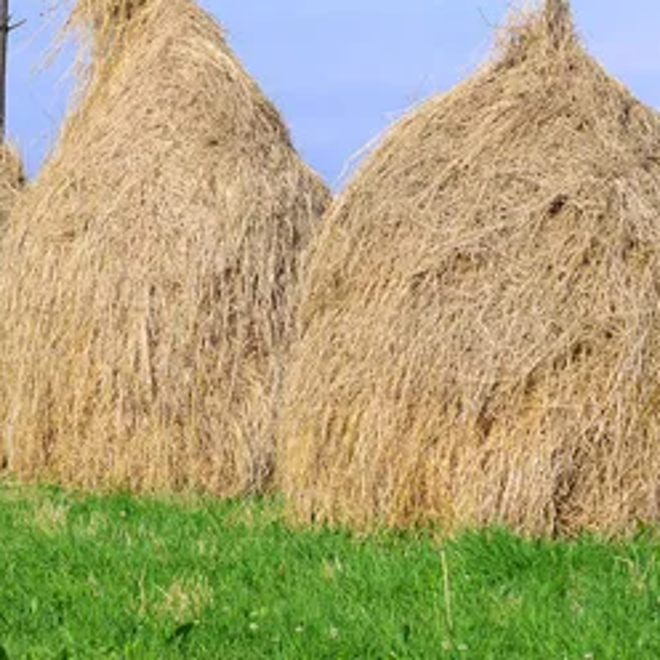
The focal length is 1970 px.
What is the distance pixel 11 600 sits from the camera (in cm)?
939

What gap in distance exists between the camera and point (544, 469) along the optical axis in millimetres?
10751

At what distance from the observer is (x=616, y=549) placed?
1042cm

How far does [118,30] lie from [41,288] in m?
2.51

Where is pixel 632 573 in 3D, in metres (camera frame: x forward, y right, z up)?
(9.73, 1.50, -1.21)

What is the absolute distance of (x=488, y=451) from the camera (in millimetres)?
10939

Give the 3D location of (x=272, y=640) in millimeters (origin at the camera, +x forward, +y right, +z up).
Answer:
(8352, -238, -1302)

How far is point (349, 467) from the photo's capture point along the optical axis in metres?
11.5

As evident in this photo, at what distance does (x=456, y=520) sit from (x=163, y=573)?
1.78 metres

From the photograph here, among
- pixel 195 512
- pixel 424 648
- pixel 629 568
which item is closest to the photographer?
pixel 424 648

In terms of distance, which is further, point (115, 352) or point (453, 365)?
point (115, 352)

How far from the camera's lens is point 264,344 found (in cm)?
1424

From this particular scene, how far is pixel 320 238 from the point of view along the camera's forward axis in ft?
39.0

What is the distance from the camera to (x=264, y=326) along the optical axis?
46.6 feet

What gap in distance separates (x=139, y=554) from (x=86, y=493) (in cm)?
370

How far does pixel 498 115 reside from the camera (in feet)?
37.8

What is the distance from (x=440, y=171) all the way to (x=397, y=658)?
13.5 feet

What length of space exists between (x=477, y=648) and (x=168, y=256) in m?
6.51

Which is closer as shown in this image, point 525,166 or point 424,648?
point 424,648

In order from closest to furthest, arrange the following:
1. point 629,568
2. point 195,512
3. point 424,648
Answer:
1. point 424,648
2. point 629,568
3. point 195,512

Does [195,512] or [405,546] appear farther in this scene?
[195,512]

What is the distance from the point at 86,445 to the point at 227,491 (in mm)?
1208

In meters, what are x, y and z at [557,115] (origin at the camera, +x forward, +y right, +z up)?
(11.47, 1.33, 1.26)
